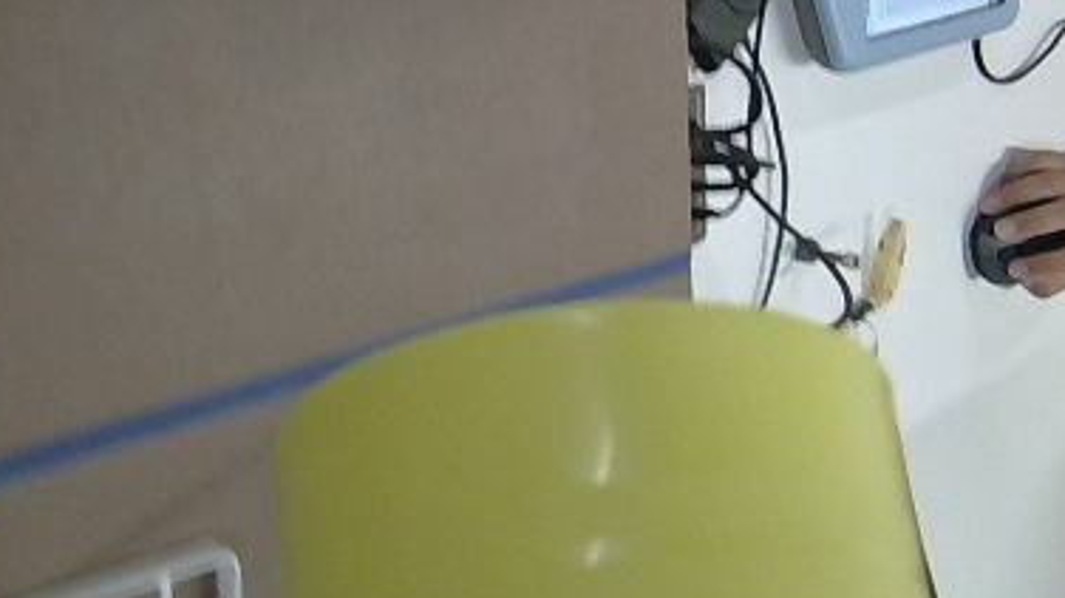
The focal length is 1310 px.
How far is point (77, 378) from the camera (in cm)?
41.7
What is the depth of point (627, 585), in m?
0.112
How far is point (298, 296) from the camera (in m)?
0.469
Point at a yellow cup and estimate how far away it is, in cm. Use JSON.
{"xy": [604, 585], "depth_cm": 11.2}
